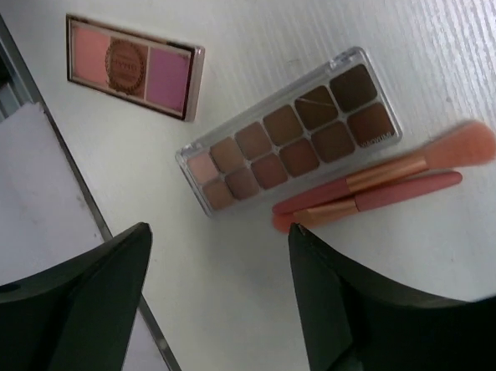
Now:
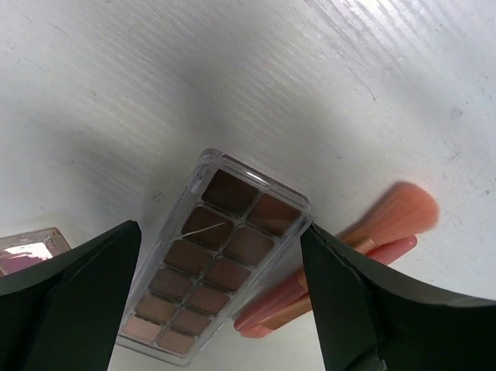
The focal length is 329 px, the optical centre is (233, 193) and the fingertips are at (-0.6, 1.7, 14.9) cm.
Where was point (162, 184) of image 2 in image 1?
[304, 53]
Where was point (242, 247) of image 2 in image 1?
[328, 140]
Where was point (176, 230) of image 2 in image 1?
[293, 96]
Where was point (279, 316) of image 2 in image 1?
[313, 215]
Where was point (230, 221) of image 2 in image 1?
[336, 111]
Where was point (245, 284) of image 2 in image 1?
[306, 175]
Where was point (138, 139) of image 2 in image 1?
[311, 7]
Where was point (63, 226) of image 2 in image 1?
[211, 49]
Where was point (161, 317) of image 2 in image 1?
[224, 165]
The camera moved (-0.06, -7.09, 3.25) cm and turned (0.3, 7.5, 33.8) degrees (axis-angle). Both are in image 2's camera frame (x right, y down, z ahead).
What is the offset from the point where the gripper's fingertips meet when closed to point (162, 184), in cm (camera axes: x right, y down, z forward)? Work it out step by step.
Match in image 1: (304, 53)
Lens distortion: small
With the camera's turn undone = (304, 53) rotated by (-0.3, -7.5, -33.8) degrees = (174, 52)
Parallax in y = 52 - 184 = -132 px
Pixels from centre = 52 - 193 = -141 px
Depth = (focal length * move down - pixels from centre * move ahead) / parallax = (329 * (-7.09) - (-141) * 3.25) / (-132) = (-2332.61 - (-458.25)) / (-132) = -1874.36 / (-132) = 14.2 cm
Right of the camera = (x - centre x) * depth / focal length = (162 - 233) * 14.2 / 329 = -3.1 cm
Down from the camera = (y - centre y) * depth / focal length = (184 - 193) * 14.2 / 329 = -0.4 cm
Offset = (right, down, depth) - fingertips = (-3.1, -0.4, 14.2) - (-0.6, 1.7, 14.9) = (-2.5, -2.1, -0.7) cm
Would the fingertips close on that exact spot? no
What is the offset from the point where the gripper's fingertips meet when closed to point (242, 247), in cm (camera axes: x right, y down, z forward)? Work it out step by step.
Match in image 1: (328, 140)
Lens distortion: small
With the camera's turn undone = (328, 140) rotated by (-0.3, -7.5, -33.8) degrees = (242, 112)
Parallax in y = 112 - 247 = -135 px
Pixels from centre = 112 - 193 = -81 px
Depth = (focal length * move down - pixels from centre * move ahead) / parallax = (329 * (-7.09) - (-81) * 3.25) / (-135) = (-2332.61 - (-263.25)) / (-135) = -2069.36 / (-135) = 15.3 cm
Right of the camera = (x - centre x) * depth / focal length = (242 - 233) * 15.3 / 329 = 0.4 cm
Down from the camera = (y - centre y) * depth / focal length = (247 - 193) * 15.3 / 329 = 2.5 cm
Offset = (right, down, depth) - fingertips = (0.4, 2.5, 15.3) - (-0.6, 1.7, 14.9) = (1.0, 0.8, 0.4) cm
Would the fingertips close on that exact spot? yes
